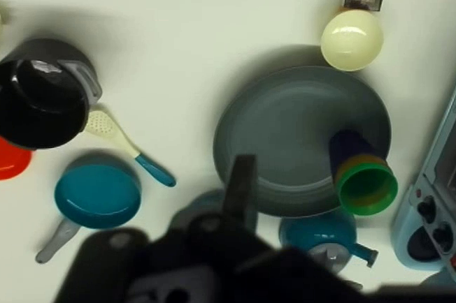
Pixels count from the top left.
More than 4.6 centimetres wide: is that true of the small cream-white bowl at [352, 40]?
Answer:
Yes.
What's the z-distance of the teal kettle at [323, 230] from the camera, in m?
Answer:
Somewhere near 0.762 metres.
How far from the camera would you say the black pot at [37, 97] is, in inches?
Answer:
Maybe 25.3 inches.
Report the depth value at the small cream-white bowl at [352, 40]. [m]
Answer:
It's about 0.657 metres away.
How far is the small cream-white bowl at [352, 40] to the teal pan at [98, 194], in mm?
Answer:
Best guess: 413 millimetres.
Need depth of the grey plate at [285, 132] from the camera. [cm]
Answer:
About 73.0 centimetres.
